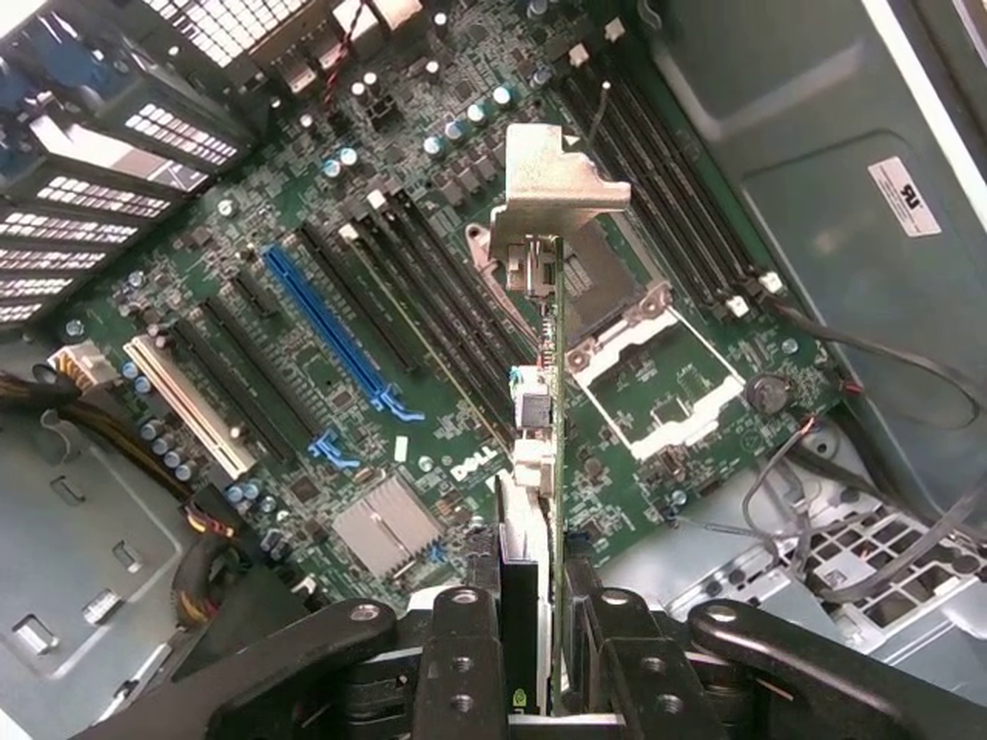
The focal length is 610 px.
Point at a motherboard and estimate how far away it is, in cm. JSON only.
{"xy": [316, 338], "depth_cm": 31.3}
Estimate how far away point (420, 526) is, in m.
0.323
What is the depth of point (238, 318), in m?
0.310
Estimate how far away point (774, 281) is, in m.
0.299
